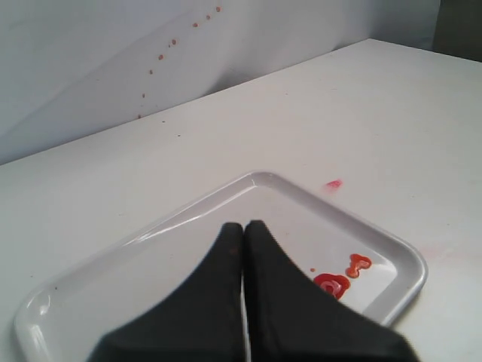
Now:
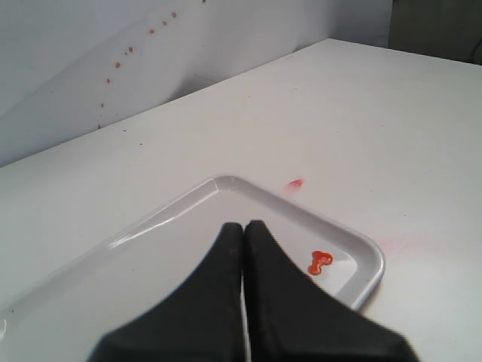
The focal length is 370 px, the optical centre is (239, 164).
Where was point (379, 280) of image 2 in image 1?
[420, 288]
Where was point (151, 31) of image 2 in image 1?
[195, 24]
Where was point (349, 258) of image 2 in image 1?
[388, 263]
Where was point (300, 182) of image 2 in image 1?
[338, 183]
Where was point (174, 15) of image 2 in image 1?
[218, 9]
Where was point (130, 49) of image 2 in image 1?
[173, 42]
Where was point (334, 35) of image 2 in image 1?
[375, 35]
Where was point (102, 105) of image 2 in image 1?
[143, 95]
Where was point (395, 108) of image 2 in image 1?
[439, 113]
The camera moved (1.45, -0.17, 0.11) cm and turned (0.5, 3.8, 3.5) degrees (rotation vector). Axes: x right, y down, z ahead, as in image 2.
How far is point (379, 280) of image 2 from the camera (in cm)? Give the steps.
Match in image 1: (420, 288)
Lens distortion: small
With the camera's turn undone = (420, 288) rotated by (-0.5, -3.8, -3.5) degrees = (398, 278)
Parallax in x = 398 - 379 = 19 px
Pixels from centre = 398 - 239 = 159 px
Depth = (focal length * move right - pixels from centre * move ahead) / parallax = (370 * 1.45 - 159 * 0.11) / 19 = (536.5 - 17.49) / 19 = 519.01 / 19 = 27.3 cm
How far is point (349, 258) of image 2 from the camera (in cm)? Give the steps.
Match in image 1: (388, 263)
Lens distortion: small
With the camera's turn undone = (388, 263) rotated by (-0.5, -3.8, -3.5) degrees = (366, 256)
Parallax in x = 366 - 349 = 17 px
Pixels from centre = 366 - 239 = 127 px
Depth = (focal length * move right - pixels from centre * move ahead) / parallax = (370 * 1.45 - 127 * 0.11) / 17 = (536.5 - 13.97) / 17 = 522.53 / 17 = 30.7 cm
